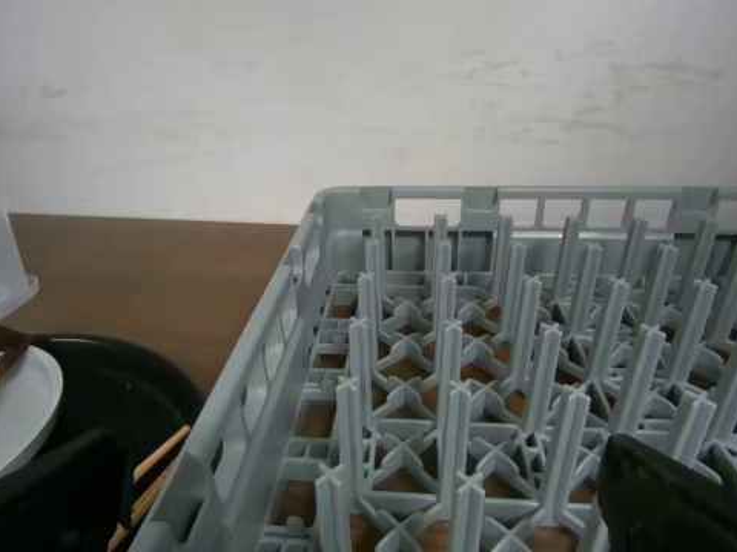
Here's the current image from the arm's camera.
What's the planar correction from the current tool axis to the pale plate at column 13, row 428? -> left 23.9 cm; down 16.6 cm
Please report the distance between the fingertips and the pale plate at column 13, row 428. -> 34.9 cm
